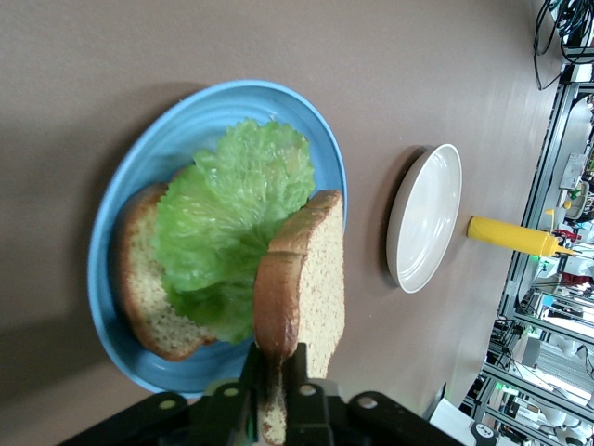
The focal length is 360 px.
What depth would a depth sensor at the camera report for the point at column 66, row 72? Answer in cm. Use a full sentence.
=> Seen from the camera, the point at column 66, row 72 lies at a depth of 15.3 centimetres.
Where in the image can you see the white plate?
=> column 425, row 218
